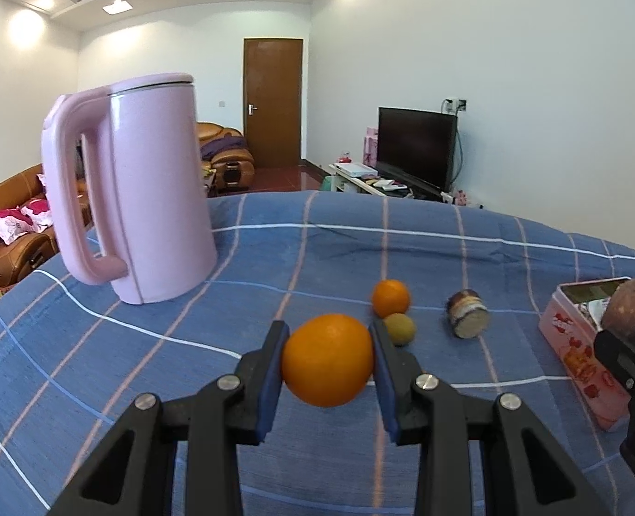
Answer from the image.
- 3D dist pixel (x=418, y=164) to pixel (x=294, y=406): 1.73 metres
- measured depth of pixel (x=418, y=164): 1.62 metres
- farther from camera (pixel (x=333, y=470) vs pixel (x=276, y=184)): Pixel (x=276, y=184)
- less depth (pixel (x=535, y=183) vs pixel (x=284, y=47)): Pixel (x=535, y=183)
- pixel (x=294, y=406) depth (from camera): 0.17 metres
- viewer distance to pixel (x=404, y=135): 1.67 metres
- Euclidean distance pixel (x=276, y=184) to pixel (x=404, y=135): 2.05 metres
